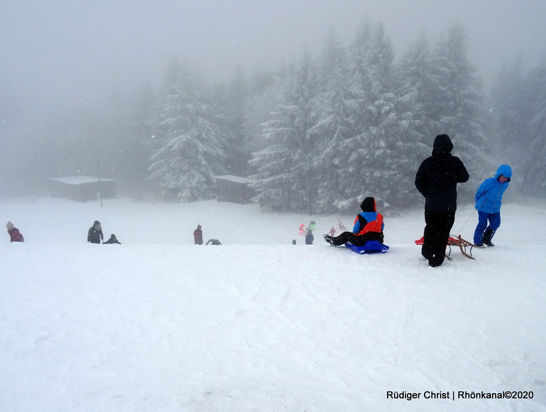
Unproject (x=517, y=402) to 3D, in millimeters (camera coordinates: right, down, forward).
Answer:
(2081, 1675, 2676)

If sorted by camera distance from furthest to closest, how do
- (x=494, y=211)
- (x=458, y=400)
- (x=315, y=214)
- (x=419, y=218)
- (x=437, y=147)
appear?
(x=315, y=214)
(x=419, y=218)
(x=494, y=211)
(x=437, y=147)
(x=458, y=400)

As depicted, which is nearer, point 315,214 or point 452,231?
point 452,231

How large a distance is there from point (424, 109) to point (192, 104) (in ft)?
72.1

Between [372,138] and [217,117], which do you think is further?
[217,117]

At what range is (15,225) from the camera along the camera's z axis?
21406 mm

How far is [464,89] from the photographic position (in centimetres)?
2303

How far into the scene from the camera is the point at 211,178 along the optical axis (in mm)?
32719

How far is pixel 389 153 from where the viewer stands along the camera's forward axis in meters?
21.5

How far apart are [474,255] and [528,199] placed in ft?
89.5

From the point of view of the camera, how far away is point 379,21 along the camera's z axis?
75.2ft

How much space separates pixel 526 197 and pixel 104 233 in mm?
33174

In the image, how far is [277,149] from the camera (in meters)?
25.9

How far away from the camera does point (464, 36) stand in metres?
23.4

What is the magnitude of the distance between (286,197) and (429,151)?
10.9 m

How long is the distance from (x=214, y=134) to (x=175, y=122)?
417 cm

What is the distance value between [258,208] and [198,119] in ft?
41.0

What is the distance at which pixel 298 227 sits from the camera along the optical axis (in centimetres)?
2239

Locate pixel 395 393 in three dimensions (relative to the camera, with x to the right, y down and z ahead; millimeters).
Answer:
(1095, 1671, 2811)

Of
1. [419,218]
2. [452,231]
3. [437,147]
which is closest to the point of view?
[437,147]

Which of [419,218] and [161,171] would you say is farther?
[161,171]

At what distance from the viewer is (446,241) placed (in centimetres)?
515

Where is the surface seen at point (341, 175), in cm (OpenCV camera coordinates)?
(500, -225, 2289)
